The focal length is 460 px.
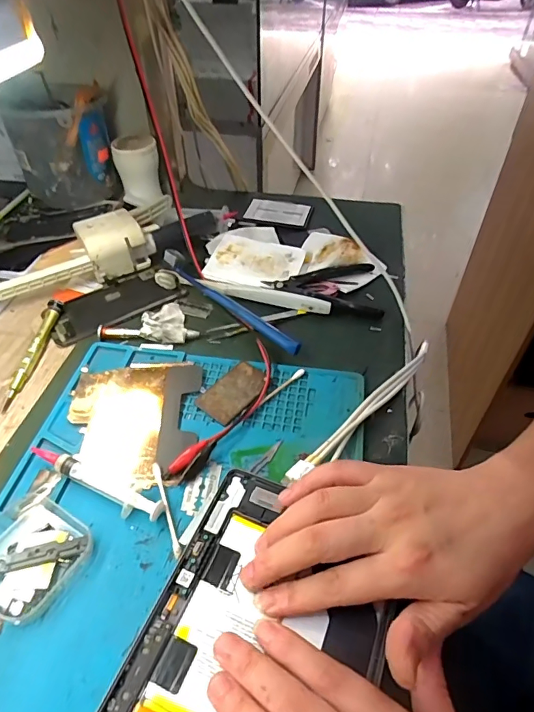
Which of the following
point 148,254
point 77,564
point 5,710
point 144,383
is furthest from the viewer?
point 148,254

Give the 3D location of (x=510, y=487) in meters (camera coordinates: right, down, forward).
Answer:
(0.146, 0.079, 0.275)

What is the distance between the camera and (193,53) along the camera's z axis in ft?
3.805

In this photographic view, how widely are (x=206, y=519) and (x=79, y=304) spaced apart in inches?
10.77

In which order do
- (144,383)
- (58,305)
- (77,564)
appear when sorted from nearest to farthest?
(77,564)
(144,383)
(58,305)

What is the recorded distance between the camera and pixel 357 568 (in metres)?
0.249

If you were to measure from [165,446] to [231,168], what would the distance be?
411mm

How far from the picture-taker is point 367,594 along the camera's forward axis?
0.245 metres

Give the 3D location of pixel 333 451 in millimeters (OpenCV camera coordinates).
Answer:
(49, 71, 339)

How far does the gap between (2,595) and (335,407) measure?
0.841 ft

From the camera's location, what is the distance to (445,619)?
0.784 feet

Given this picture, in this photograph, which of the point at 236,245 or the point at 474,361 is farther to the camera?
the point at 474,361

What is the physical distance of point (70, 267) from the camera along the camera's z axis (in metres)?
0.472

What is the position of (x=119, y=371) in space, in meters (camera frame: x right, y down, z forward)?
(-0.126, 0.014, 0.394)

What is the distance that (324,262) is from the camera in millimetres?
503

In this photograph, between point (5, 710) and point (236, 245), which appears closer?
point (5, 710)

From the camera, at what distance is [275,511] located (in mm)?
307

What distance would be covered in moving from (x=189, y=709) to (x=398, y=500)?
154 millimetres

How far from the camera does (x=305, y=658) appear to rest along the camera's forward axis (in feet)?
0.772

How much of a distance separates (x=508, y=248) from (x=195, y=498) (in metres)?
0.901

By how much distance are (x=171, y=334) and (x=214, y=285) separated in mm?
80

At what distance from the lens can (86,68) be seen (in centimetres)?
57.8
